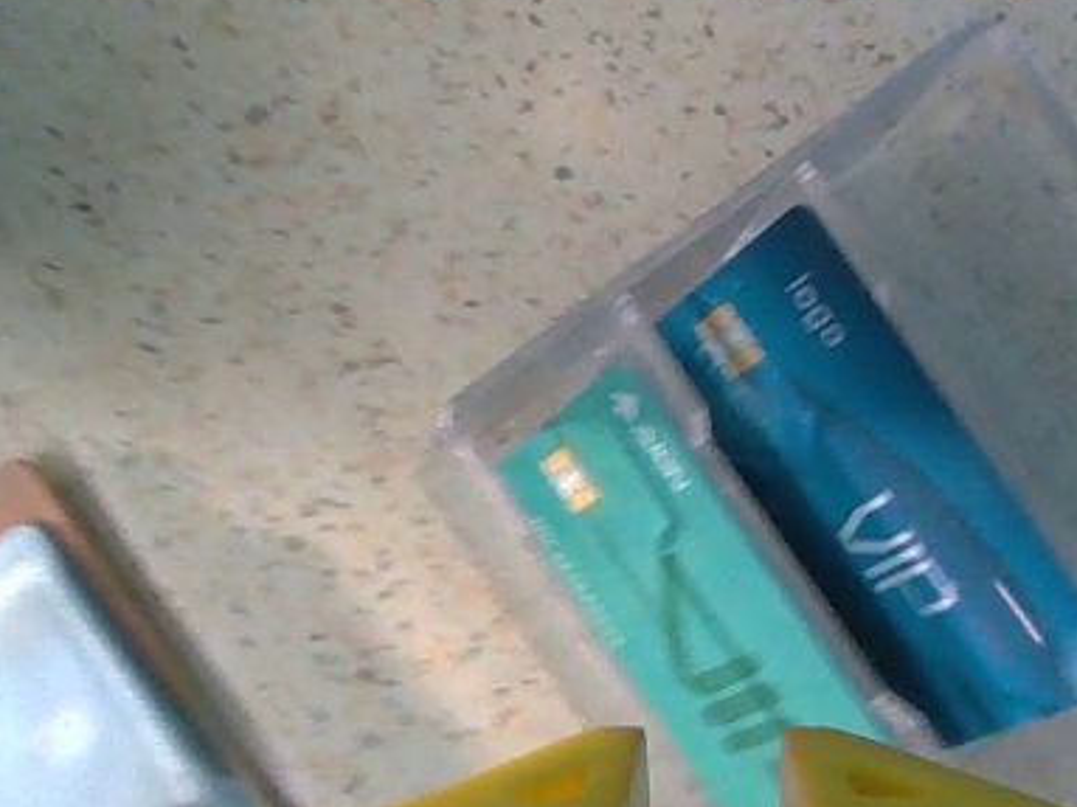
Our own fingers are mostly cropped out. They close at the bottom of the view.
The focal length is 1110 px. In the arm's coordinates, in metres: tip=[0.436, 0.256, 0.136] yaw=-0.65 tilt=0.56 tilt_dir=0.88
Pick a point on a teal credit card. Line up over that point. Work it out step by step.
Teal credit card: pixel (698, 617)
Going straight down, the gripper lands at: (702, 640)
Gap right in the image: about -0.002 m
Gap up in the image: about 0.004 m
Image right, in the arm's axes = (cos(yaw), sin(yaw)) = (cos(-0.65), sin(-0.65)) = (0.796, -0.605)
Image up, in the arm's axes = (-sin(yaw), cos(yaw)) = (0.605, 0.796)
Move = gap right * image right + gap up * image up = -0.002 * (0.796, -0.605) + 0.004 * (0.605, 0.796) = (0.001, 0.004) m
Target = tip + move = (0.436, 0.256) + (0.001, 0.004) = (0.437, 0.260) m
Distance to move = sqrt(0.001^2 + 0.004^2) = 0.004 m
Lined up before the move (within 0.02 m)? 0.004 < 0.02, so yes
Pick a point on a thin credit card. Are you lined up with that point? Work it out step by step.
Thin credit card: pixel (892, 504)
Going straight down, the gripper lands at: (702, 640)
Gap right in the image: about 0.029 m
Gap up in the image: about 0.022 m
Image right, in the arm's axes = (cos(yaw), sin(yaw)) = (cos(-0.65), sin(-0.65)) = (0.796, -0.605)
Image up, in the arm's axes = (-sin(yaw), cos(yaw)) = (0.605, 0.796)
Move = gap right * image right + gap up * image up = 0.029 * (0.796, -0.605) + 0.022 * (0.605, 0.796) = (0.036, 0.000) m
Target = tip + move = (0.436, 0.256) + (0.036, 0.000) = (0.472, 0.256) m
Distance to move = sqrt(0.036^2 + 0.000^2) = 0.036 m
Lined up (within 0.02 m)? 0.036 >= 0.02, so no
